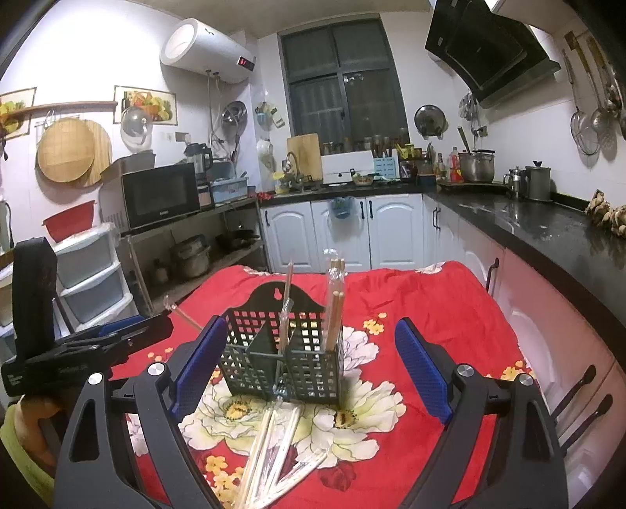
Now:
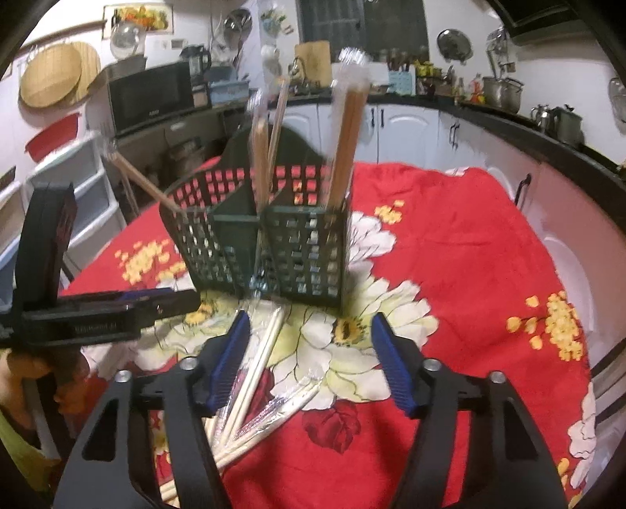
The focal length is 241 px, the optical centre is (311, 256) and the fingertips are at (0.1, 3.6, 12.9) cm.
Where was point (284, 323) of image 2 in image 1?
[301, 417]
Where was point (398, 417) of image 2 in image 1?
[381, 467]
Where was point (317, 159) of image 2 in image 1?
[317, 307]
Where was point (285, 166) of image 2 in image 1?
[294, 313]
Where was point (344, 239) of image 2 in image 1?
[337, 362]
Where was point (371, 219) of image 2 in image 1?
[360, 333]
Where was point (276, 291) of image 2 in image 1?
[293, 396]
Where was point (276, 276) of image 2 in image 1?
[293, 386]
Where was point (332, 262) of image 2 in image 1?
[331, 378]
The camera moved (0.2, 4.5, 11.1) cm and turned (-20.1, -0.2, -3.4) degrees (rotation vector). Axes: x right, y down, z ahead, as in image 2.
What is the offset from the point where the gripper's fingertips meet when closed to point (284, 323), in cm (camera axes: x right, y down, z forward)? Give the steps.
Match in image 1: (301, 417)
Lens distortion: too large to triangulate
Depth by eye ≈ 21.0 cm
Right of the camera ≈ -2.4 cm
Down from the camera ≈ 6.0 cm
From the fingertips = (right, down, depth) - fingertips = (-2.4, 6.0, 21.0) - (0.1, 3.6, 12.9) = (-2.5, 2.4, 8.1) cm
Is that point where the fingertips would close? no
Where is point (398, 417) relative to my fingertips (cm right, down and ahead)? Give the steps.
Match in image 1: (381, 467)
Lens distortion: too large to triangulate
Depth by eye ≈ 13.5 cm
Right of the camera ≈ 6.2 cm
Down from the camera ≈ 11.4 cm
From the fingertips = (right, down, depth) - fingertips = (6.2, 11.4, 13.5) - (0.1, 3.6, 12.9) = (6.1, 7.8, 0.6) cm
Is that point where the fingertips would close? no
